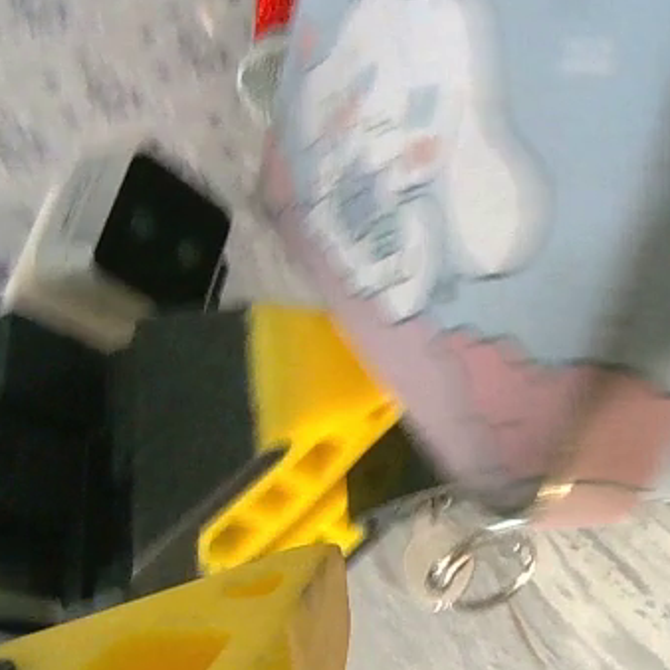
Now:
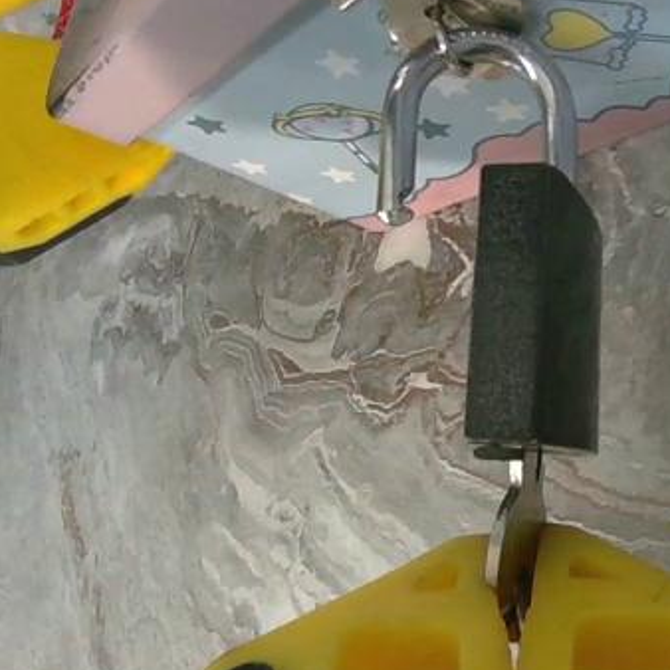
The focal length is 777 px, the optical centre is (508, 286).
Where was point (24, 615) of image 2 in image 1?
hidden
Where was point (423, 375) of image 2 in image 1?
hidden
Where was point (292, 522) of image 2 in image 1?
hidden
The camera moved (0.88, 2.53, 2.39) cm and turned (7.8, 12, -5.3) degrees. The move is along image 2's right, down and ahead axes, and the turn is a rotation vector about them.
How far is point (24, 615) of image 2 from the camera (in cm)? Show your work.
In image 1: hidden, so can't triangulate
Depth ≈ 29.6 cm
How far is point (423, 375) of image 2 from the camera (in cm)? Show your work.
In image 1: hidden, so can't triangulate
Depth ≈ 16.1 cm
